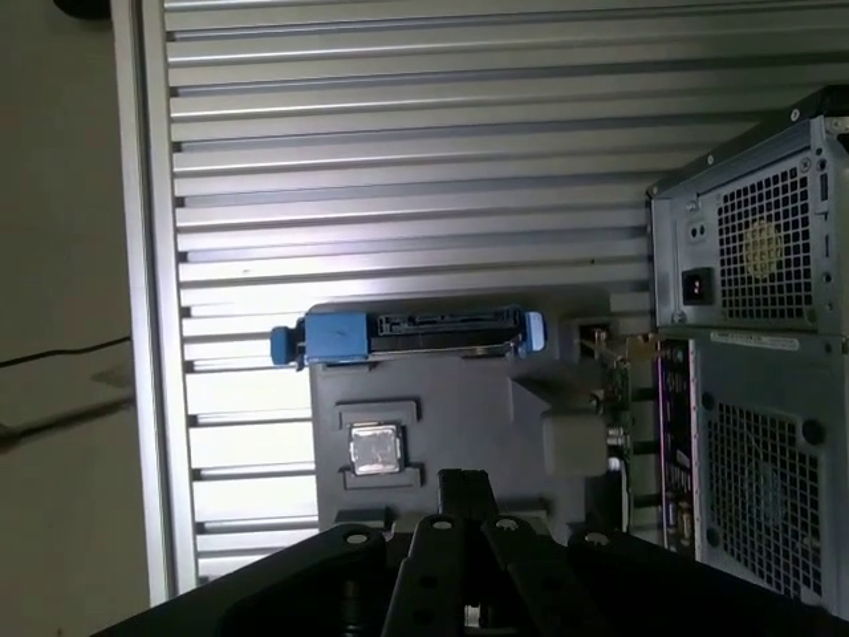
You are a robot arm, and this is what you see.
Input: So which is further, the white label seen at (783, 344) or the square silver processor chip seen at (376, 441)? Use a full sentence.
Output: Out of the white label seen at (783, 344) and the square silver processor chip seen at (376, 441), the one further from the camera is the square silver processor chip.
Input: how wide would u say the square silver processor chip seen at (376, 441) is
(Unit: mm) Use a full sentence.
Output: Edge to edge, the square silver processor chip seen at (376, 441) spans 36 millimeters.
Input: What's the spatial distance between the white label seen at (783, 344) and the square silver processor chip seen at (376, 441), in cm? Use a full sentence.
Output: The 3D distance between the white label seen at (783, 344) and the square silver processor chip seen at (376, 441) comes to 24.4 centimeters.
